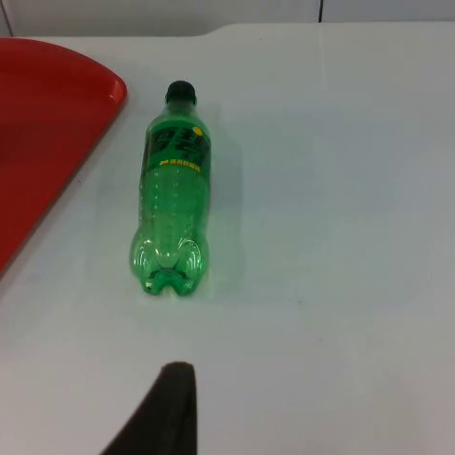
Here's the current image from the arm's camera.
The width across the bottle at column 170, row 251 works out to 5.8cm.
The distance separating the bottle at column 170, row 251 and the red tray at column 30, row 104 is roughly 29.9cm.
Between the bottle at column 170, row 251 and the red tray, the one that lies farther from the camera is the red tray.
